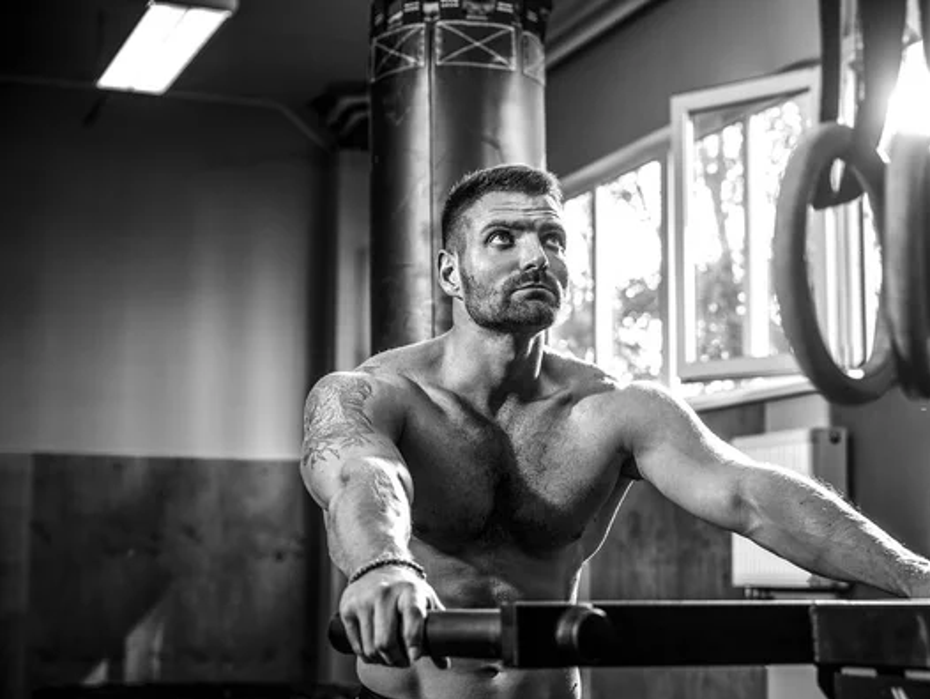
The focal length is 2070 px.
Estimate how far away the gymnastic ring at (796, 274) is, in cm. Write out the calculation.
Edges: (822, 123), (838, 404)
Physical size ≈ 25.7 cm
Size in the image = √((838 - 822)² + (404 - 123)²) = 281 px
Depth = focal length · physical size / size in the image = 2070 · 25.7 / 281 = 189.3 cm
